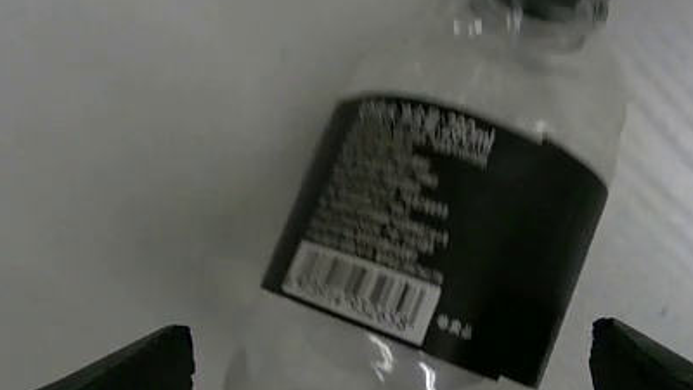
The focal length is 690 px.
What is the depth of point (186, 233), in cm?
18.3
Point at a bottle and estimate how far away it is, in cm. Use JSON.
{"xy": [425, 264], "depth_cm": 11.7}
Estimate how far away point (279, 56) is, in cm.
17.7
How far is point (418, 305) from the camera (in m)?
0.116
